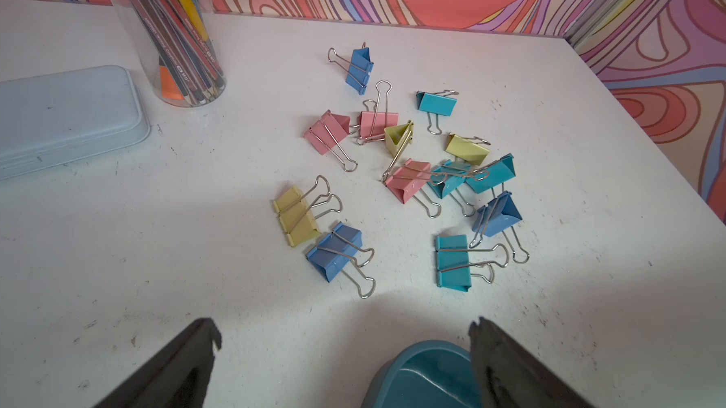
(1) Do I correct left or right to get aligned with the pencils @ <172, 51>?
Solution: I'm going with left.
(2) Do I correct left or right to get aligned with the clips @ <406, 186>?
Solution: I'm going with right.
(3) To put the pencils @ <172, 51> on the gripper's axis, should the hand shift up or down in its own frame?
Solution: It's up.
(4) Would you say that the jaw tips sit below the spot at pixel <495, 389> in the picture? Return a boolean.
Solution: False.
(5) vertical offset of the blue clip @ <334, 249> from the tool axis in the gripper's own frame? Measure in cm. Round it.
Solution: It's 9 centimetres down.
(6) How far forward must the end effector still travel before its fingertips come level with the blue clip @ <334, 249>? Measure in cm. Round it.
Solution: That'd be 15 centimetres.
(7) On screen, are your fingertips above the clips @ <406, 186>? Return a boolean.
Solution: False.
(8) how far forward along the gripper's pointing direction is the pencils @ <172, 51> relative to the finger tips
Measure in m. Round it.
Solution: 0.24 metres more.
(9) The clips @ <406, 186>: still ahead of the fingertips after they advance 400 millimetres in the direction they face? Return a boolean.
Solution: False
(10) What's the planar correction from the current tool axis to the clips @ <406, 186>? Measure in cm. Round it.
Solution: It's 8 centimetres right and 6 centimetres down.
